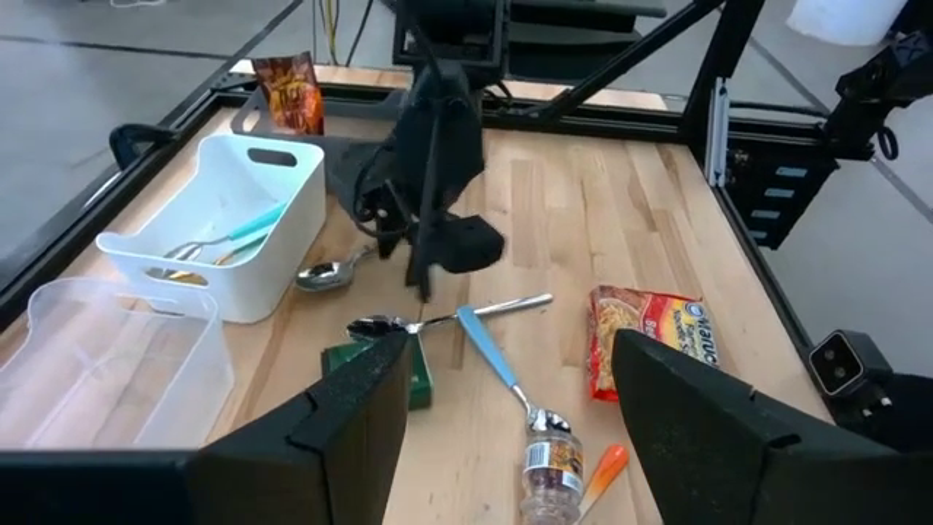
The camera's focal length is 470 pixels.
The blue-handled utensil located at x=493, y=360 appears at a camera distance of 41.5 centimeters.
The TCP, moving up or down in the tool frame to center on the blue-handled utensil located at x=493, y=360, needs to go 16.4 centimeters down.
